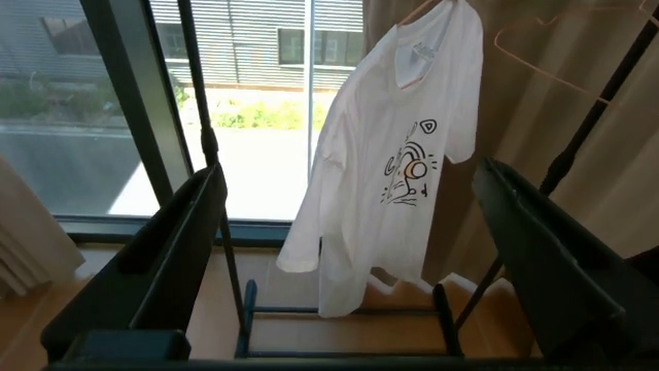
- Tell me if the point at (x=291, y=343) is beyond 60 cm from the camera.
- yes
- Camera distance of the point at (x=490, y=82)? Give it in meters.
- 0.785 m
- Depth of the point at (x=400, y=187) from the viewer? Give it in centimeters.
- 81.0 cm
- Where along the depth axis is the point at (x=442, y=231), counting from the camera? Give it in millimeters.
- 1146 mm
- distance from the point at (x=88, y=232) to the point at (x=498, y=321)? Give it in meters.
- 1.750 m
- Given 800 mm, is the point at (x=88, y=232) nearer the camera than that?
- no
